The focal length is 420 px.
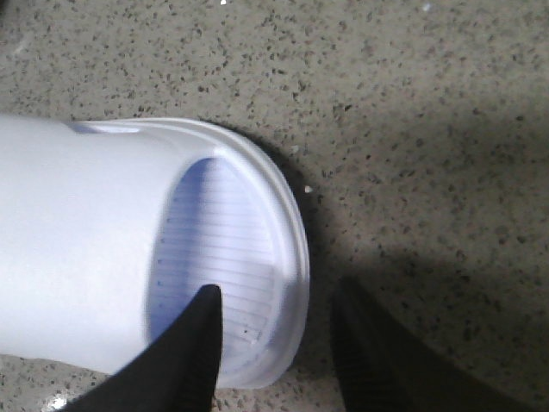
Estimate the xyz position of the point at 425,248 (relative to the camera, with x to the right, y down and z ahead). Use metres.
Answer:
(0.054, 0.015, 0.151)

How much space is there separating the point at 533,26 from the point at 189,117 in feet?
0.456

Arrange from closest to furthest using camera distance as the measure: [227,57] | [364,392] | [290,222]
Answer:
[364,392]
[290,222]
[227,57]

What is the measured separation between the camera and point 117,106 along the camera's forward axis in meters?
0.205

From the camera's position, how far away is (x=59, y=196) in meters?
0.147

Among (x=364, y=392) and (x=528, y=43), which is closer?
(x=364, y=392)

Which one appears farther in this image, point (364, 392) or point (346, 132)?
point (346, 132)

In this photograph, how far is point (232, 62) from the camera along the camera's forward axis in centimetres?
18.7

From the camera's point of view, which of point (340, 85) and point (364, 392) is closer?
point (364, 392)

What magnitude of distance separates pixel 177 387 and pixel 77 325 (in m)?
0.087

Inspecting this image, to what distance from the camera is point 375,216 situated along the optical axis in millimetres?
158

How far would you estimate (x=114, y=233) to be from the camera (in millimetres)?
141

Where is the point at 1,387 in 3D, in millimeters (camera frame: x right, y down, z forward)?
(-131, 87, 207)

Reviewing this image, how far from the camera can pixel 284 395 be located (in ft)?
0.528

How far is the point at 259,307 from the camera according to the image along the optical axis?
147mm

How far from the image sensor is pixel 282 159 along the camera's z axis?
0.569ft

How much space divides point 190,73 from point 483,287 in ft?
0.489

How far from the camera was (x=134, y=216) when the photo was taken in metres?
0.142

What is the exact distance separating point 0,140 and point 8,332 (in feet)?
0.224

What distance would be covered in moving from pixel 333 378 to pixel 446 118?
0.104 m

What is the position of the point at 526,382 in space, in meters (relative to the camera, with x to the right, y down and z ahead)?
(0.080, 0.056, 0.136)

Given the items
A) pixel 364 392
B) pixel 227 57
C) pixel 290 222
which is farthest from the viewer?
pixel 227 57
